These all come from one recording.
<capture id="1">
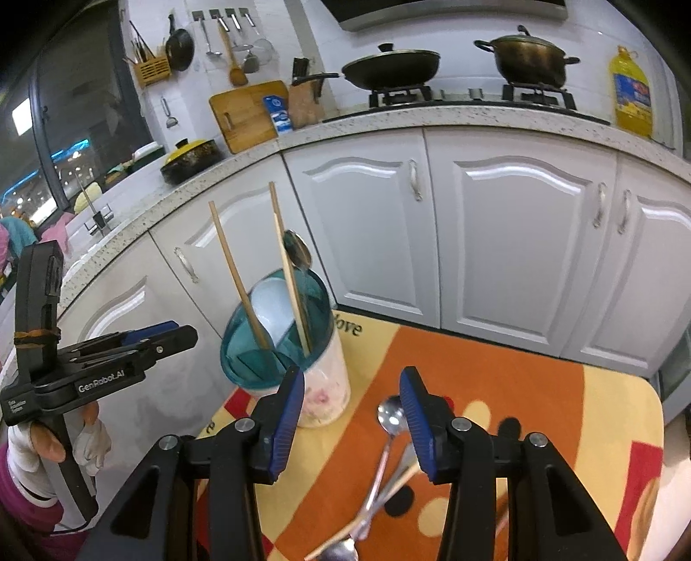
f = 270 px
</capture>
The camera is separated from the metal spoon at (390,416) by 10.1 inches.
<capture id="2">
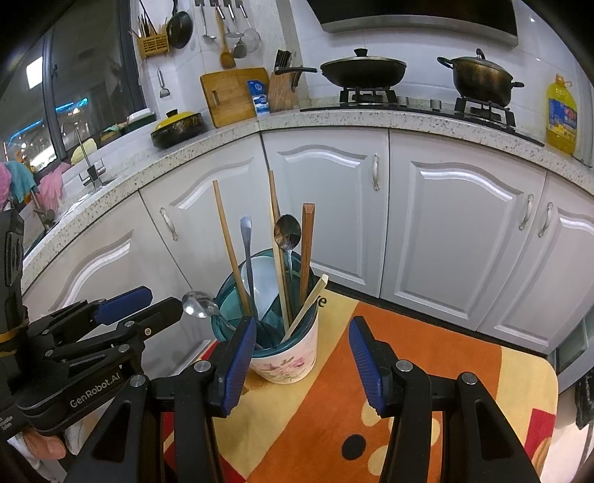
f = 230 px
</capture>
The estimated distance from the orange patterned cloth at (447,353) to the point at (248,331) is 11.9 inches.
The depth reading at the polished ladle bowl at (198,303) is 9.2 inches.
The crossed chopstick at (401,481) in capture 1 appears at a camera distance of 8.4 inches.
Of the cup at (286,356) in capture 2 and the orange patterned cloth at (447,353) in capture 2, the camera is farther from the orange patterned cloth.
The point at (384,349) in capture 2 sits 3.4 inches from the camera.
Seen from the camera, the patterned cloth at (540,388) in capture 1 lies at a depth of 9.3 inches.
